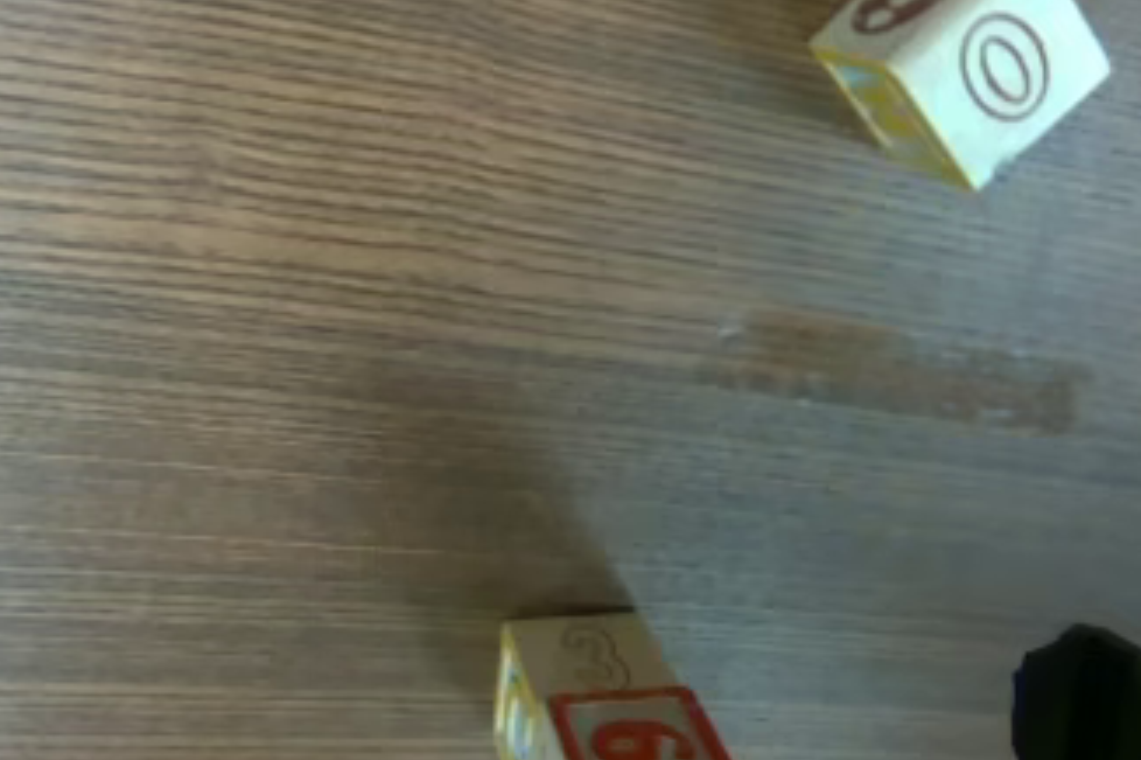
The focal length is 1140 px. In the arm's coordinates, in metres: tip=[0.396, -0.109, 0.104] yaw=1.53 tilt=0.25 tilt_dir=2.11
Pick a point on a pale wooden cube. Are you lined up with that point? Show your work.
Pale wooden cube: at (964, 57)
Spot straight below the gripper: (357, 271)
Gap right in the picture ~ 0.093 m
Gap up in the picture ~ 0.041 m
Picture right, in the arm's axes = (cos(yaw), sin(yaw)) = (cos(1.53), sin(1.53)) = (0.041, 0.999)
Picture up, in the arm's axes = (-sin(yaw), cos(yaw)) = (-0.999, 0.041)
Move = gap right * picture right + gap up * picture up = 0.093 * (0.041, 0.999) + 0.041 * (-0.999, 0.041) = (-0.037, 0.095) m
Target = tip + move = (0.396, -0.109) + (-0.037, 0.095) = (0.359, -0.014) m
Length of the move = sqrt((-0.037)**2 + 0.095**2) = 0.102 m
Lined up (within 0.02 m)? 0.102 >= 0.02, so no
